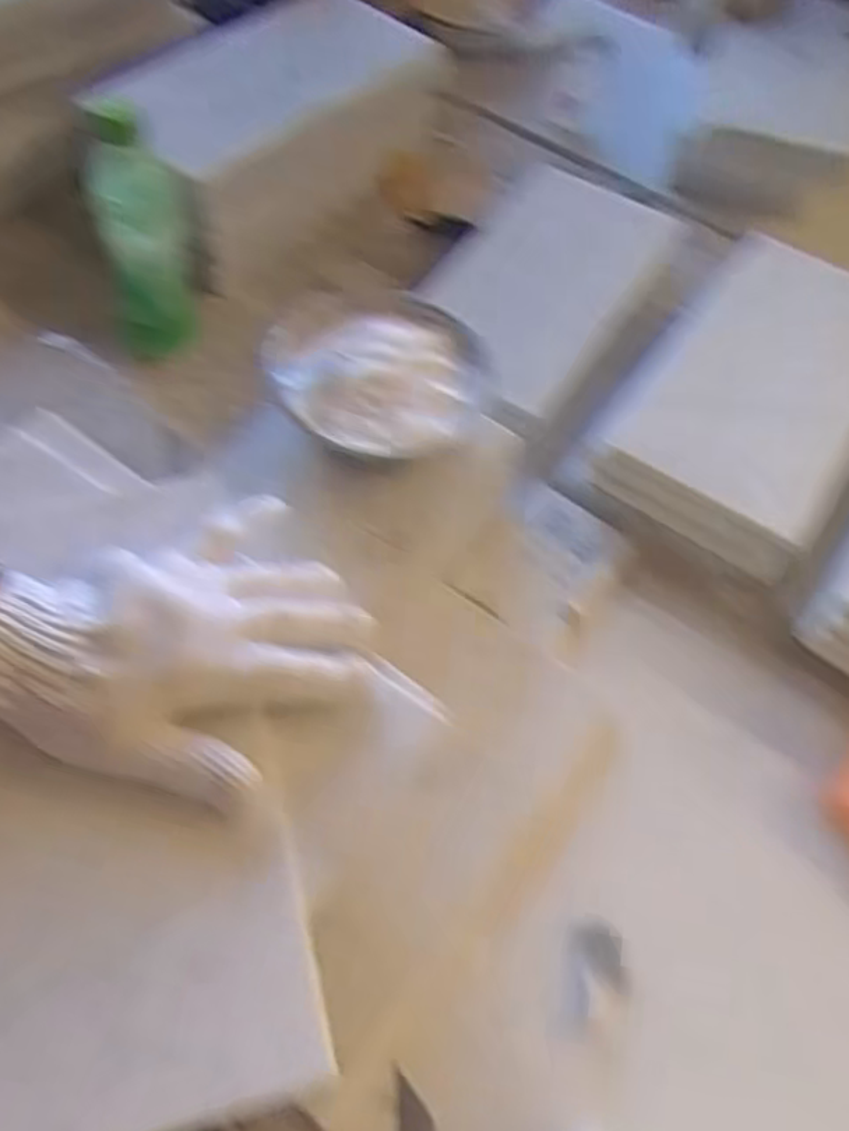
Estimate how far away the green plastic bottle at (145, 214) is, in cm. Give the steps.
Edge pixels: (107, 99), (176, 350)
Real size ≈ 20.5 cm
Size in pixels = √((176 − 107)² + (350 − 99)²) = 260 px
Focal length ≈ 910 px
Distance from the camera = focal length × real size / size in pixels = 910 × 20.5 / 260 = 71.8 cm
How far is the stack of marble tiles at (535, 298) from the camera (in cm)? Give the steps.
Edge pixels: (674, 217), (507, 425)
Real size ≈ 26.3 cm
Size in pixels = √((674 − 507)² + (425 − 217)²) = 267 px
Distance from the camera = focal length × real size / size in pixels = 910 × 26.3 / 267 = 89.6 cm
